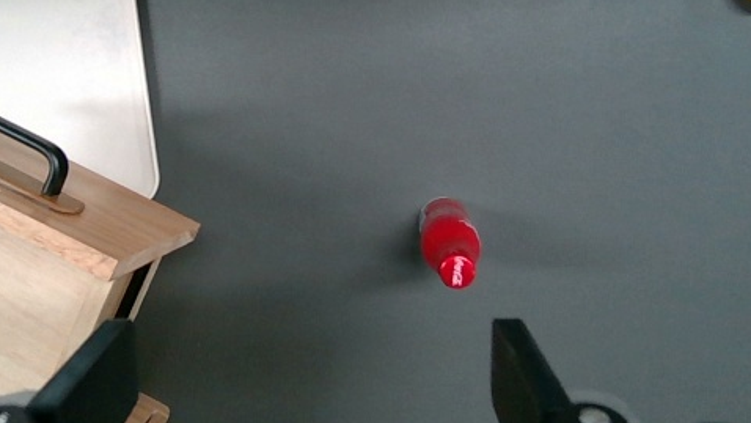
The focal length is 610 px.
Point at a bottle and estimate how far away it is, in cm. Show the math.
Location: (451, 241)
Opposite edges: (421, 243), (479, 243)
Size in pixels = 479 - 421 = 58 px
True size ≈ 5.1 cm
Distance from the camera = focal length × true size / size in pixels = 610 × 5.1 / 58 = 53.6 cm
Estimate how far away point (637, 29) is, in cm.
61.5
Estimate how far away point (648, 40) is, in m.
0.614
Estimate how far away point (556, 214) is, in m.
0.631
